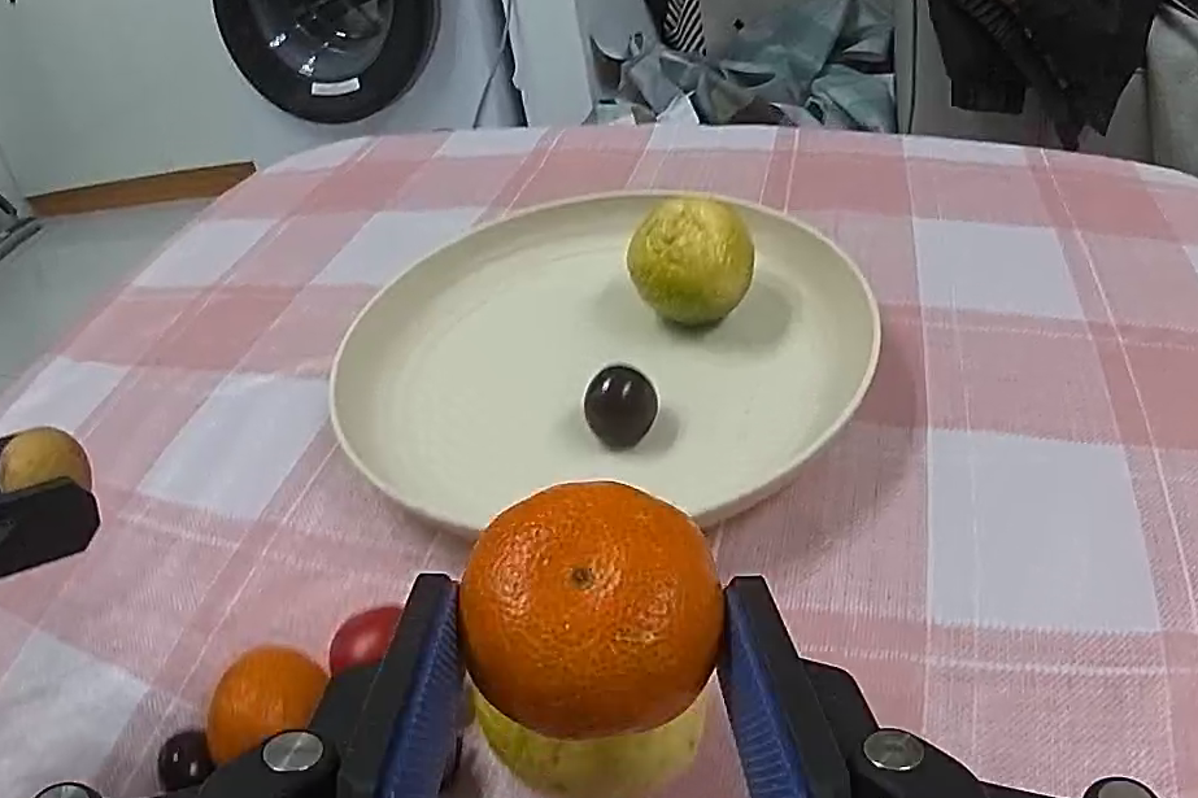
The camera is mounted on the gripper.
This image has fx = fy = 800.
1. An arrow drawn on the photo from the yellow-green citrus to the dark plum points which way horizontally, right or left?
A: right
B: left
B
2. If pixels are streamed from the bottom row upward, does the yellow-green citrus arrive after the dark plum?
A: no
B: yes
B
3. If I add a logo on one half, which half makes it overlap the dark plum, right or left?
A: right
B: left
B
